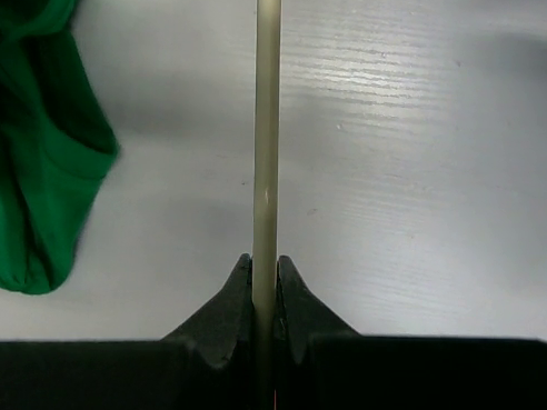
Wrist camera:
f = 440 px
> distance camera pixel 215,165
A: 443 mm
B: 236 mm
B
> what is distance between pixel 93,173 and pixel 23,258
A: 104 mm
B: 157 mm
C: 69 mm
C
> What is the depth value of pixel 93,173?
A: 240 mm
B: 134 mm
A
> How far into the scene is pixel 56,192, counting from the camera?
A: 482 mm
B: 242 mm
C: 172 mm
D: 342 mm
B
> what is distance between pixel 7,279 and pixel 56,192
A: 95 mm
B: 67 mm
B
> Estimate how far from the lens pixel 13,99 is.
A: 232 mm
B: 1130 mm
C: 393 mm
D: 667 mm
A
> I want to know how far pixel 110,129 is from the camera.
A: 336 mm
B: 235 mm
C: 116 mm
D: 165 mm
B
> How far does the camera sit from pixel 23,258?
A: 383 mm
B: 254 mm
B
